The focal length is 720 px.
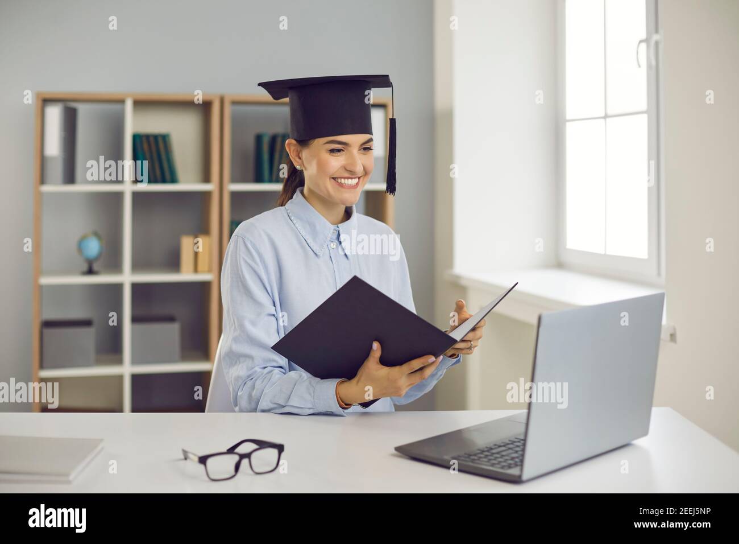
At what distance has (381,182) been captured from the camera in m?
3.42

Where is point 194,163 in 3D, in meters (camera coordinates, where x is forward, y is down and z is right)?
(3.48, -0.53, -0.85)

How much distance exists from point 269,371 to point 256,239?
1.02ft

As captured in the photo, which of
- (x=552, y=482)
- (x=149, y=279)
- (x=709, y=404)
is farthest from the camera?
(x=149, y=279)

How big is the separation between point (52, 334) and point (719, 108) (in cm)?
270

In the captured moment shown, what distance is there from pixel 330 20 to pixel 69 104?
1322 mm

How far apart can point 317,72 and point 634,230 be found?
1.76 m

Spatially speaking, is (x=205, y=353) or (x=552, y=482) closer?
(x=552, y=482)

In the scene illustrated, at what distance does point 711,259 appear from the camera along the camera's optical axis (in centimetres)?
190

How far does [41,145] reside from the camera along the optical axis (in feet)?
10.1

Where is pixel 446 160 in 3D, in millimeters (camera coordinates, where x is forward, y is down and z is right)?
(3508, -546, 377)

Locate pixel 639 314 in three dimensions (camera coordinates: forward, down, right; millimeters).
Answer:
(1136, 67, 427)

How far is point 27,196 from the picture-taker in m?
3.40

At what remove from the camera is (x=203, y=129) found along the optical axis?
11.4 ft

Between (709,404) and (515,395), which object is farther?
(515,395)

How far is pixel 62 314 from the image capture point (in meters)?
3.42

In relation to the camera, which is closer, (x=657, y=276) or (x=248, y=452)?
(x=248, y=452)

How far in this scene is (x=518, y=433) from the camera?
1.25m

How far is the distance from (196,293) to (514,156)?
1676 millimetres

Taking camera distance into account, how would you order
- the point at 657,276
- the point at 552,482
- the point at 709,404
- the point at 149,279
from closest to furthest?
the point at 552,482, the point at 709,404, the point at 657,276, the point at 149,279

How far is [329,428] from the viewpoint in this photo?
4.29ft

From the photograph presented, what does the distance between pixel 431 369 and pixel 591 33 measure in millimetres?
2267

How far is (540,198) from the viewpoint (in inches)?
134
